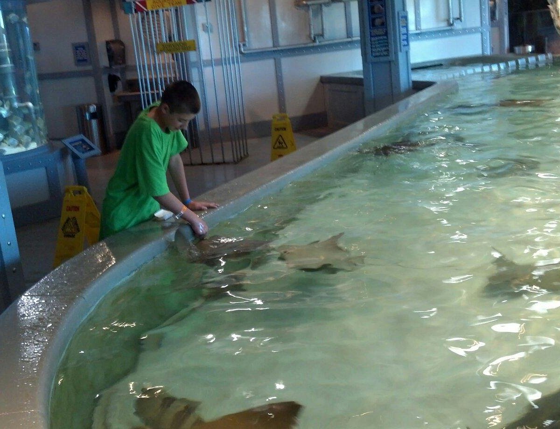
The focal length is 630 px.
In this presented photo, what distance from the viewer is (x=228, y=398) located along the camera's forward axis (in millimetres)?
2102

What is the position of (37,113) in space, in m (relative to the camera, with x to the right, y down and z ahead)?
(-2.75, -1.14, 7.15)

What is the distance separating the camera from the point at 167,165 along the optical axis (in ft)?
13.2

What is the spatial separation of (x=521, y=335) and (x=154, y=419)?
53.9 inches

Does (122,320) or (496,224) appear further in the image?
(496,224)

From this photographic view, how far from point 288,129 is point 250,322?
5276mm

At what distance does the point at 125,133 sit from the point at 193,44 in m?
4.29

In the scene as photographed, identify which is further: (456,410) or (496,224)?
(496,224)

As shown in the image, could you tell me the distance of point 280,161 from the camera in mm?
5230

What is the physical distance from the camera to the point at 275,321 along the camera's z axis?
8.67ft

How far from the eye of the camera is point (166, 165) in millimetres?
3805

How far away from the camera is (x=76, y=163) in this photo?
6.43 m

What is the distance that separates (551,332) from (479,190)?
213cm

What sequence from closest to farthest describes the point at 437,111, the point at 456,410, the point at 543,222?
the point at 456,410 < the point at 543,222 < the point at 437,111

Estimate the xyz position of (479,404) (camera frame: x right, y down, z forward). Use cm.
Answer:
(62, 59, 196)

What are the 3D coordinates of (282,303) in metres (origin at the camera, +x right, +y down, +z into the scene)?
(0.01, 0.40, 2.82)

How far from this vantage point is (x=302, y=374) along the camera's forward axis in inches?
87.6

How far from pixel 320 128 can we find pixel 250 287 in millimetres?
9882

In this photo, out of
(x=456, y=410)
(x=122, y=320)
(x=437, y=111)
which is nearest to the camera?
(x=456, y=410)

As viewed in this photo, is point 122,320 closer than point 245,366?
No

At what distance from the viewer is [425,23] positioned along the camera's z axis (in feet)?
45.6

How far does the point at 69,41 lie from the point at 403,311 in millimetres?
10950

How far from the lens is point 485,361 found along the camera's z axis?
2207 millimetres
